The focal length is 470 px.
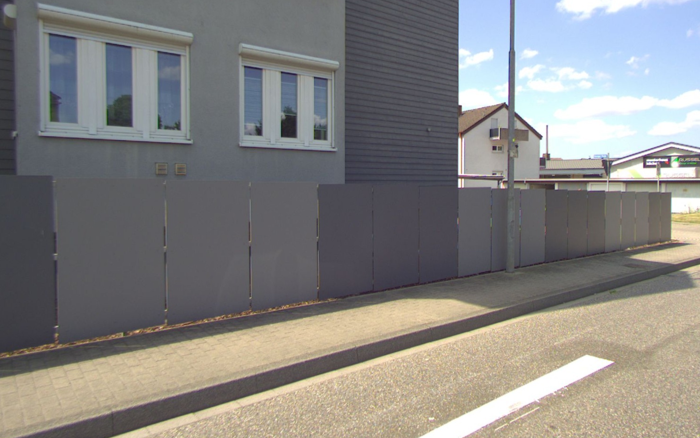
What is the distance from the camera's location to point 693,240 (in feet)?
45.4

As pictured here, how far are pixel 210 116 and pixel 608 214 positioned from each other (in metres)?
9.10

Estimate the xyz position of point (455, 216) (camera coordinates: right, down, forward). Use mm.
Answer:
(1687, -36, 7406)

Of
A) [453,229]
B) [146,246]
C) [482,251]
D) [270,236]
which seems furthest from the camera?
[482,251]

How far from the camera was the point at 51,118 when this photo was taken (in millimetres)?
5826

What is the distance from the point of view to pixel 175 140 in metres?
6.58

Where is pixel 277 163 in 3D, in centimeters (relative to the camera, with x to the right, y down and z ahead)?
(-116, -86, 752)

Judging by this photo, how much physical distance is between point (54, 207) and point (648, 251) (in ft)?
38.6

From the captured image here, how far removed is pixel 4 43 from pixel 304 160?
14.2ft

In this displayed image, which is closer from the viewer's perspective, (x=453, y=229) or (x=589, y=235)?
(x=453, y=229)

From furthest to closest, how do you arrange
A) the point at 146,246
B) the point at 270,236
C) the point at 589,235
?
the point at 589,235, the point at 270,236, the point at 146,246

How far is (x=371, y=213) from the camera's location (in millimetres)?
6342

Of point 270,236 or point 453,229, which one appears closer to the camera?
point 270,236

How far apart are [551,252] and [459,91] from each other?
15.3 ft

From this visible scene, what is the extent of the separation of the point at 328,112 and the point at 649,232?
971 cm

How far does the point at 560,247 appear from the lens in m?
9.48

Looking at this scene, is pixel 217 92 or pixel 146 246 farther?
pixel 217 92

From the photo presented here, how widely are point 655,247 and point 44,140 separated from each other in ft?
43.1

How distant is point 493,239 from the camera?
26.4ft

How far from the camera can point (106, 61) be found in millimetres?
6321

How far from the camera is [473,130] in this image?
1887 inches

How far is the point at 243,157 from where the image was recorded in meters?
7.17

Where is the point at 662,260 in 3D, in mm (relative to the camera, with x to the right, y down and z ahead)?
(6617, 850, 9668)
